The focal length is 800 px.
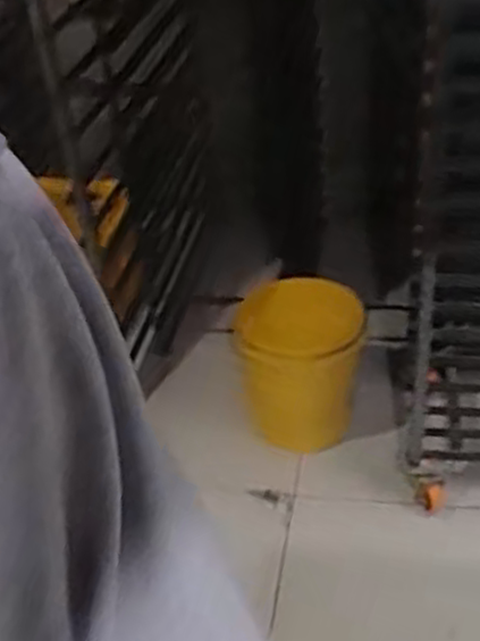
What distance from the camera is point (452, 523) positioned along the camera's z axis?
1573 mm

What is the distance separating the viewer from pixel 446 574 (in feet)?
5.041

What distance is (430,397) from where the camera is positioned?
5.198ft

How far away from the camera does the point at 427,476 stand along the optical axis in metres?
1.556

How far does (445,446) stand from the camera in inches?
60.67

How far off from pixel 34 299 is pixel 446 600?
1546 mm

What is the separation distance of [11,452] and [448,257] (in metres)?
1.434

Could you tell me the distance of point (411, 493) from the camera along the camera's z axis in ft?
5.173

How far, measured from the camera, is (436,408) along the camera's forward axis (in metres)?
1.582

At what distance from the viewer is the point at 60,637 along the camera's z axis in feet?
0.558

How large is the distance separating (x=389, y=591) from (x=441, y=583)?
11.0 cm

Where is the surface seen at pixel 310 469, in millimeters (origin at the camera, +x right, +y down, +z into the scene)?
(150, 315, 1671)

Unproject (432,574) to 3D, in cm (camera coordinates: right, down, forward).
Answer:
(38.4, 50.5, 155.1)

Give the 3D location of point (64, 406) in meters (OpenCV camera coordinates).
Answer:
(-0.036, 0.018, 0.169)

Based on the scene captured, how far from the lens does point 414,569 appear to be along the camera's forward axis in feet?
5.146

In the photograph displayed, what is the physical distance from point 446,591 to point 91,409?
1.521 m
